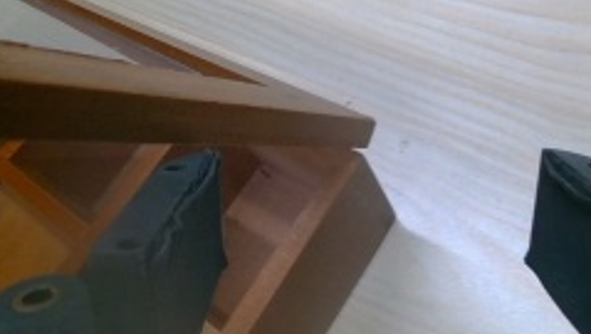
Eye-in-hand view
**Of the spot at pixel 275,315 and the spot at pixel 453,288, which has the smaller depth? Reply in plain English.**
Should be the spot at pixel 275,315.

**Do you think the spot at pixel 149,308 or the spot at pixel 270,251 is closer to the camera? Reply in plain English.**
Looks like the spot at pixel 149,308.

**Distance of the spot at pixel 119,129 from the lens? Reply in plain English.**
Roughly 0.082 m from the viewpoint.

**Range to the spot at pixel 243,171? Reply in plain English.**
I'd estimate 0.230 m.

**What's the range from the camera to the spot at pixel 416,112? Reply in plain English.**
0.217 m from the camera.

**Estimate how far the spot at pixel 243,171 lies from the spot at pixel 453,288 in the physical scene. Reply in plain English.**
It comes to 0.098 m.

